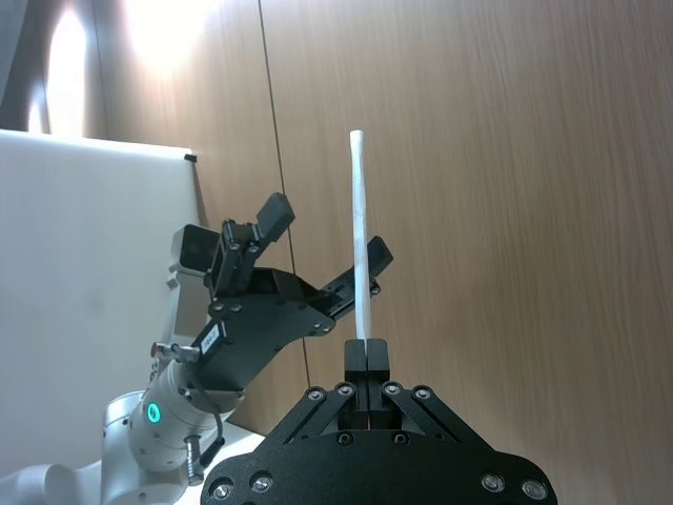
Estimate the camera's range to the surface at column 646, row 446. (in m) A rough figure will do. Depth: 0.41 m.
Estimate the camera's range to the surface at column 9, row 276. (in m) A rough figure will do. Depth: 0.69 m.
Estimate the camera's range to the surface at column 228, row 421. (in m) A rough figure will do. Depth: 1.00 m.
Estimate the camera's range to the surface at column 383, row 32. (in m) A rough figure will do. Depth: 0.58 m.
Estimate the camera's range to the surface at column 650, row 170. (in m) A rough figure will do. Depth: 0.38 m.
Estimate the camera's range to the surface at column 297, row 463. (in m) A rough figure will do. Depth: 0.11 m.
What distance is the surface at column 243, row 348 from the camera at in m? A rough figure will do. I'd estimate 0.26 m.
